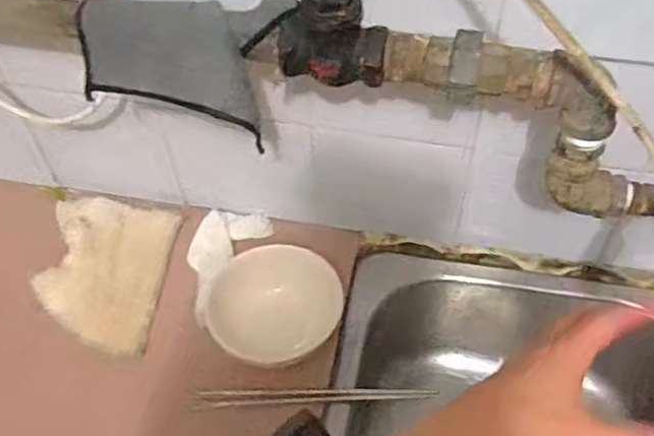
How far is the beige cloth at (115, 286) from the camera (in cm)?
66.9
